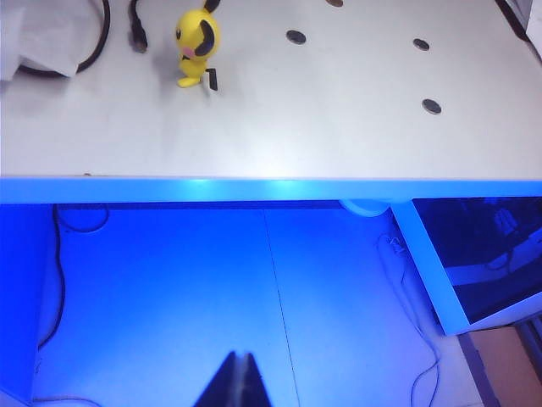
**Forward distance along the gripper's axis, fingertips to the doll located at (196, 38)? Report lengths in m.**
The doll located at (196, 38) is 0.208 meters ahead.

**How far across, left or right, is the doll located at (196, 38) from the jaws? Report lengths in m.**
For the doll located at (196, 38): 0.046 meters to the left.

**In the wrist camera's image, what's the vertical gap between the doll located at (196, 38) and the gripper's pointing direction? Report lengths in m.**
I'd say 0.052 meters up.

